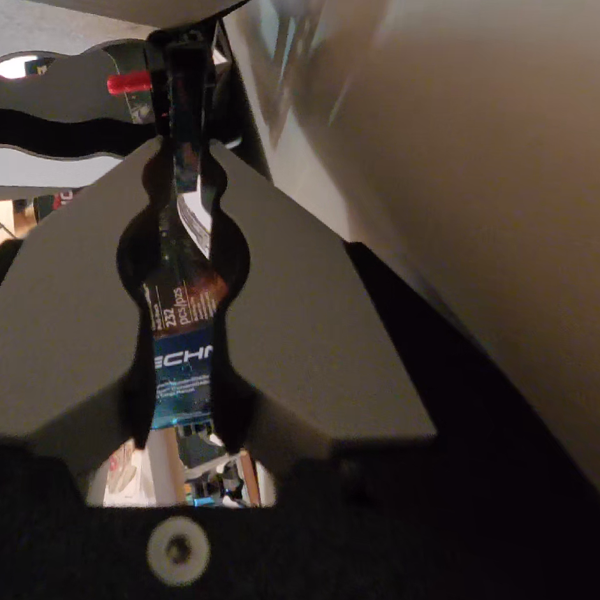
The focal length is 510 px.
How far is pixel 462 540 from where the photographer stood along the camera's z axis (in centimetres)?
6.5

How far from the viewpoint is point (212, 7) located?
0.12 m

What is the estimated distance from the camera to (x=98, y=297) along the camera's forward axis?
8.0cm

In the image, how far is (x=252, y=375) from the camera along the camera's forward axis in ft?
0.25

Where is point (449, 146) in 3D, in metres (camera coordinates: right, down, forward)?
(0.020, -0.022, 0.075)

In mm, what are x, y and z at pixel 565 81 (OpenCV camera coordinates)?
(25, -22, 54)

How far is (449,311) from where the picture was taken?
9.2 cm

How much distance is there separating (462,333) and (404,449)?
24mm

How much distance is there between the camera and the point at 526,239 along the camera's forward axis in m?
0.07

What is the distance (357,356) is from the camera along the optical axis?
0.267 feet

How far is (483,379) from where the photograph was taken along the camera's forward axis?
8.2cm
